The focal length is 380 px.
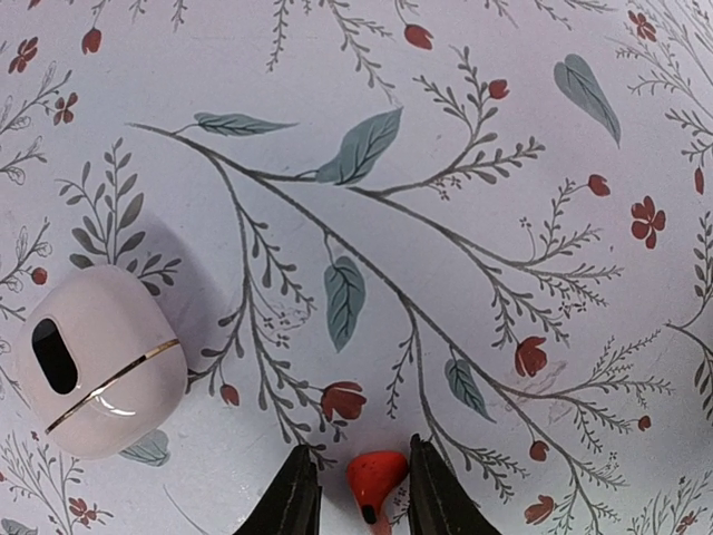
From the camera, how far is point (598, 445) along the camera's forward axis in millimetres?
97

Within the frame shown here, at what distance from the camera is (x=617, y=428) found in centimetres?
9.7

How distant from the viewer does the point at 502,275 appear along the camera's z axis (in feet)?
0.32

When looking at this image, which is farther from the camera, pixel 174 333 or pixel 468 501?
pixel 174 333

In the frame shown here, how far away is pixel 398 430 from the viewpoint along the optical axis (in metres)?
0.10

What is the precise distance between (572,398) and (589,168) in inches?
2.72

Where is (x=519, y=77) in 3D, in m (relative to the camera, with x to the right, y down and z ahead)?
(0.048, -0.056, 0.097)

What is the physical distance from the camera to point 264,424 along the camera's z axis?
0.10 meters

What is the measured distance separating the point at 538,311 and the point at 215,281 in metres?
0.09

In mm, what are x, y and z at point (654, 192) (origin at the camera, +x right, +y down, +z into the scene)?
(98, -24, 98)

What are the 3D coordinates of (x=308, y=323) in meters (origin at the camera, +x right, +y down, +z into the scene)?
(-0.013, 0.015, 0.095)

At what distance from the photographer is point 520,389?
0.316 feet

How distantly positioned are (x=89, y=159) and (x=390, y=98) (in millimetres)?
92

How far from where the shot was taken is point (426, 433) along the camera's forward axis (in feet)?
0.31

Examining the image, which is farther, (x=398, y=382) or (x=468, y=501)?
(x=398, y=382)

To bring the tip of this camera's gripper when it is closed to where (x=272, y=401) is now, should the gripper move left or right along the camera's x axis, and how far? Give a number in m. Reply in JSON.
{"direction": "left", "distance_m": 0.024}

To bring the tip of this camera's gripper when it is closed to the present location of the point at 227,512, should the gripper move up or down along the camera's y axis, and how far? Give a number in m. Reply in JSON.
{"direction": "down", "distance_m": 0.023}

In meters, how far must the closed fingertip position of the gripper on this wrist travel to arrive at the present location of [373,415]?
0.01

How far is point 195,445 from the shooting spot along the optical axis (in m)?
0.09

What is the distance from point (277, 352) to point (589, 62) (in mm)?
133

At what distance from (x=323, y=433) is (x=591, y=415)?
0.269ft

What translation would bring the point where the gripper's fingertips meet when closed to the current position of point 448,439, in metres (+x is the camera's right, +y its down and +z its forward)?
(0.024, -0.004, 0.002)

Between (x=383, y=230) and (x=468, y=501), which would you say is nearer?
(x=468, y=501)

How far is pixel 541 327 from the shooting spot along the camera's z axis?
0.317 feet
